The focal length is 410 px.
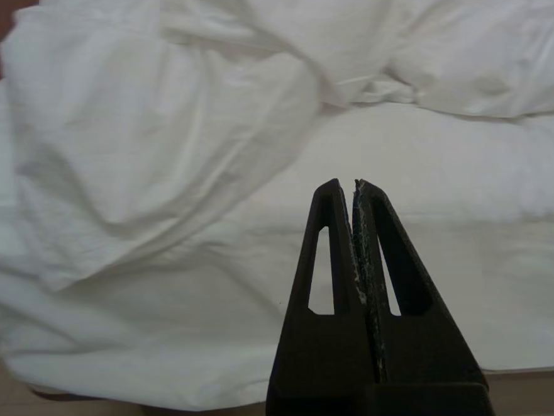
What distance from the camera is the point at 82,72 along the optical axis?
14.59 inches

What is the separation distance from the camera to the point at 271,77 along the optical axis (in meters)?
0.364

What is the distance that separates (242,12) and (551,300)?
0.430 m

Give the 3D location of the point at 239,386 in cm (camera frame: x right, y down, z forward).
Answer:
(-4.3, 20.8, 47.8)

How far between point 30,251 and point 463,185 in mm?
420

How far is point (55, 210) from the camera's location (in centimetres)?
39.6

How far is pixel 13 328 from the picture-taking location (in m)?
0.512

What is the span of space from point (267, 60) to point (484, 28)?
0.238m

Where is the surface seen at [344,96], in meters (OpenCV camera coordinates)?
(0.069, -0.113, 0.406)

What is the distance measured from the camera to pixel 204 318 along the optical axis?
0.468 m

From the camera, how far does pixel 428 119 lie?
41.9cm

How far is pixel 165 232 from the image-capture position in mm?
377

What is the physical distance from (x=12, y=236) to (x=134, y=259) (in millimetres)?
128

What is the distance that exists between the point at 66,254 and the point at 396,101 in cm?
36.9

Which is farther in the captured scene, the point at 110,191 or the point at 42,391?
the point at 42,391

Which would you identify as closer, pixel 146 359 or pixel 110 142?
pixel 110 142

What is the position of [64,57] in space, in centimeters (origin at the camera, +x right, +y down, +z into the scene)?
(-18.1, -12.9, 37.0)

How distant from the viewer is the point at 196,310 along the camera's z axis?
465 mm

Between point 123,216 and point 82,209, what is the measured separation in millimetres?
49

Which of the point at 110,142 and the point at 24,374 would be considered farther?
the point at 24,374

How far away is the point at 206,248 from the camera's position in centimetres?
40.0
